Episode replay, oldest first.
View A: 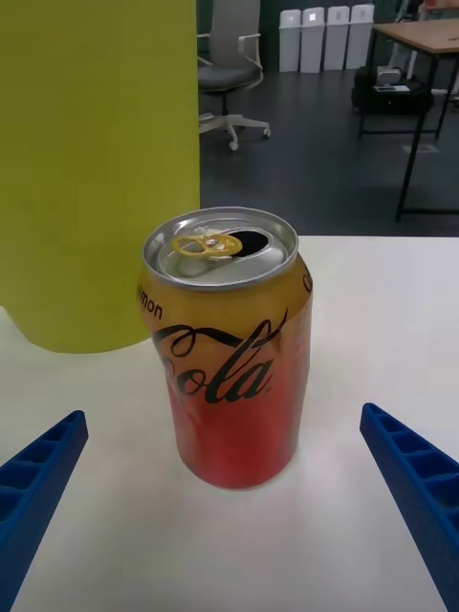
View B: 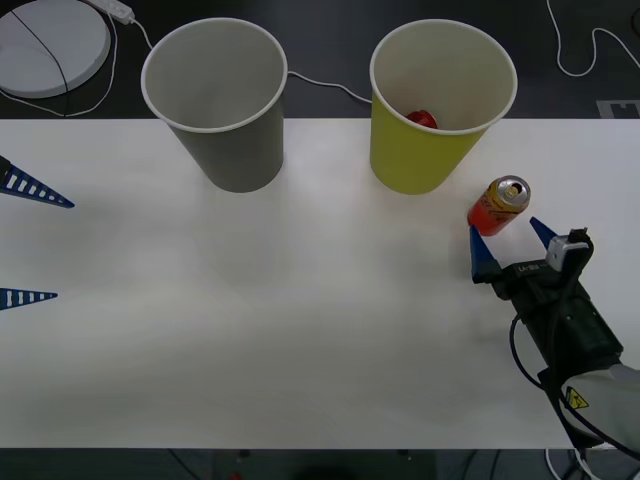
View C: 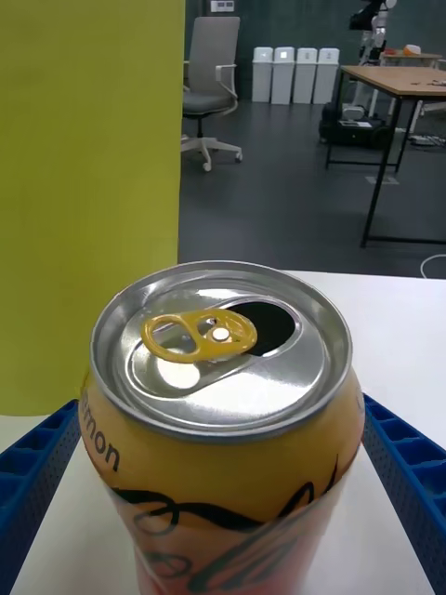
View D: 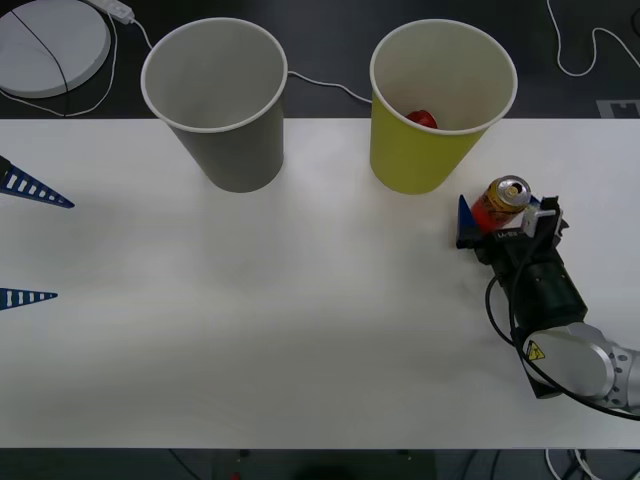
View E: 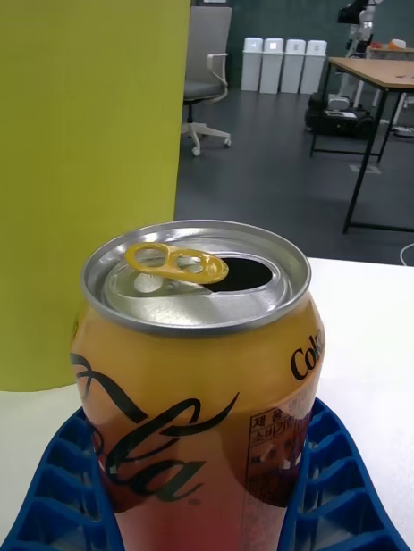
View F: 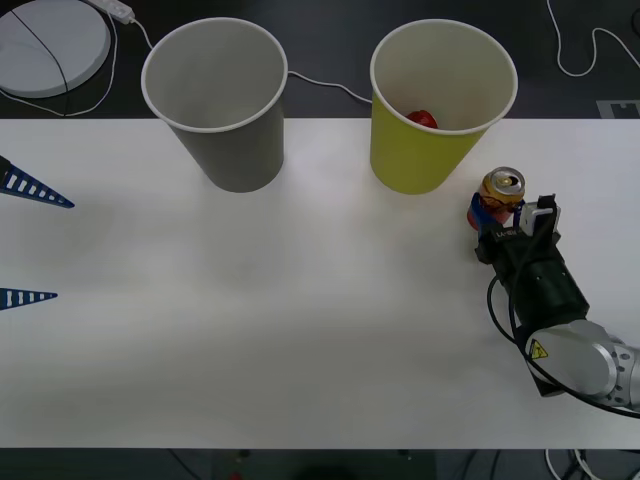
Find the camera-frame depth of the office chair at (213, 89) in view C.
2610 mm or so.
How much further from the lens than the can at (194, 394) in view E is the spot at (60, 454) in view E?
My estimate is 23 mm.
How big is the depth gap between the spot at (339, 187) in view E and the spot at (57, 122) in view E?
2213 mm more distance.
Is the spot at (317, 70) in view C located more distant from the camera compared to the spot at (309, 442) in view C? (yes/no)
Yes.
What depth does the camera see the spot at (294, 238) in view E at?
Maybe 1766 mm.
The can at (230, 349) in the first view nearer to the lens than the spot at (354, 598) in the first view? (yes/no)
Yes.
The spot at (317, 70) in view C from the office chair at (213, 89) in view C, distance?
The distance is about 2540 mm.
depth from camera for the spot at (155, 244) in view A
Approximately 130 mm.
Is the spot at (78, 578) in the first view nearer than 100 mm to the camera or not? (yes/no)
No.
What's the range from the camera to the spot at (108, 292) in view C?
174 mm, roughly.
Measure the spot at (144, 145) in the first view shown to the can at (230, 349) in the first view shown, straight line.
It comes to 131 mm.
